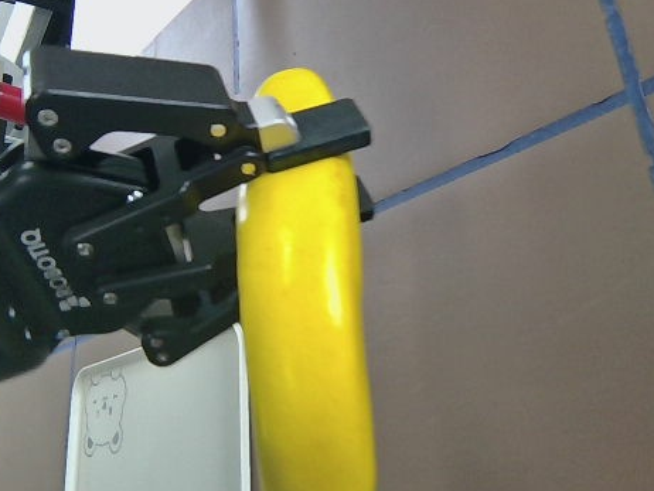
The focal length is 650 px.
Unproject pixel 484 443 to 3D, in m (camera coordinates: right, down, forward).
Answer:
(0.101, 0.126, 0.428)

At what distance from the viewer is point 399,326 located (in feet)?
1.63

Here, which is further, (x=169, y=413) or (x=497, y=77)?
(x=169, y=413)

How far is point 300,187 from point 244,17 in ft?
1.85

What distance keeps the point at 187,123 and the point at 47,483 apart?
84.7 cm

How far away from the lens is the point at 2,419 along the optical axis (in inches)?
42.88

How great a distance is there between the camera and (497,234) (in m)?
0.45

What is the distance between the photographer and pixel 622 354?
37.3 cm

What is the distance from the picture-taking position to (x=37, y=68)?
0.21 metres

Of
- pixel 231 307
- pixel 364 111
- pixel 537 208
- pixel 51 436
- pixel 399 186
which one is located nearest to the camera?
pixel 231 307

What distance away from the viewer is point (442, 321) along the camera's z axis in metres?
0.47

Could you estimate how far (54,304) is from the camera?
0.25 metres

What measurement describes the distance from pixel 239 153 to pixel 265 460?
0.366ft

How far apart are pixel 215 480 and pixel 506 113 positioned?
16.76 inches

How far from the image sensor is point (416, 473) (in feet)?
1.52

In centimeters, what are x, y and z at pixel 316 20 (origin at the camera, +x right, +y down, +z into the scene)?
(-1.1, -22.4, 64.0)

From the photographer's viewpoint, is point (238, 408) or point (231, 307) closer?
point (231, 307)

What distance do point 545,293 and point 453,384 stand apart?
91 mm

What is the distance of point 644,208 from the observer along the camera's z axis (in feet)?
1.23

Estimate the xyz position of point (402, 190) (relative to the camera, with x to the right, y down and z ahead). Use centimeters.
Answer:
(6.0, -4.4, 51.8)

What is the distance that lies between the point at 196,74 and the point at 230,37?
558mm

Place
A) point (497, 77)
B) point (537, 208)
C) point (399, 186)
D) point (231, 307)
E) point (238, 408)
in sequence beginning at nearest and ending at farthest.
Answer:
1. point (231, 307)
2. point (537, 208)
3. point (497, 77)
4. point (399, 186)
5. point (238, 408)

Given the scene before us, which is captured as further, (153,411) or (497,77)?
(153,411)
